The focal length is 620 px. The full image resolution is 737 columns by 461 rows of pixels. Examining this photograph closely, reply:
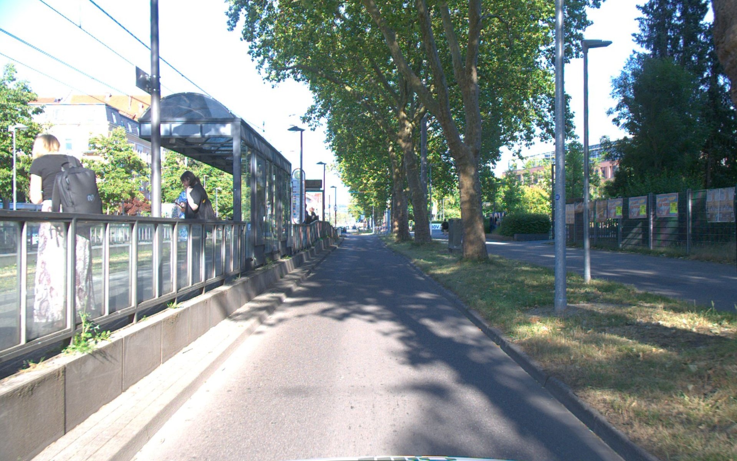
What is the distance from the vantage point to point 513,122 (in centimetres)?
3170

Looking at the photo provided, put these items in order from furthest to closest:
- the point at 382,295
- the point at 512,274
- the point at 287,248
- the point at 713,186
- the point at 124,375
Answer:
the point at 713,186
the point at 287,248
the point at 512,274
the point at 382,295
the point at 124,375

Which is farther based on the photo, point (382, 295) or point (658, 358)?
point (382, 295)

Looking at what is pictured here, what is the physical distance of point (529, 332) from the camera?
7.69 metres

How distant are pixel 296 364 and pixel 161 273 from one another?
1.67 meters

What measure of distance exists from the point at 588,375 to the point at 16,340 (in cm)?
459

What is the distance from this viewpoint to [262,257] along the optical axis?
44.5 feet

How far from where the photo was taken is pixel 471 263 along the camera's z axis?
16607mm

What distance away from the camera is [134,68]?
6490mm

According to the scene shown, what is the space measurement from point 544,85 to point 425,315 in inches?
737

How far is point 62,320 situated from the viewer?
4.29m

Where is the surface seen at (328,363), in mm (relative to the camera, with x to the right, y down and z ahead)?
(-500, 1418, 6750)

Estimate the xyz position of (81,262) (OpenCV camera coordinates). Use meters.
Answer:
(-2.16, 0.25, 4.58)

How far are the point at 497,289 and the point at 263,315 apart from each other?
470 cm

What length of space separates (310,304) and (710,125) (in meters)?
20.8

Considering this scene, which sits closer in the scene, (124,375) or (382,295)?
(124,375)

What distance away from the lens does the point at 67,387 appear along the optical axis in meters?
4.02

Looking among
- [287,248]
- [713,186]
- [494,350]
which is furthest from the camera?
[713,186]

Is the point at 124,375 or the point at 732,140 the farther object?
the point at 732,140

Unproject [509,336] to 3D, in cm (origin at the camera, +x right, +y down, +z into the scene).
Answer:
(173, 134, 791)

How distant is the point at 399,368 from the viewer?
21.2 ft

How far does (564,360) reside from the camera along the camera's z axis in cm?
625

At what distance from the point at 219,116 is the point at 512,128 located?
21389 mm
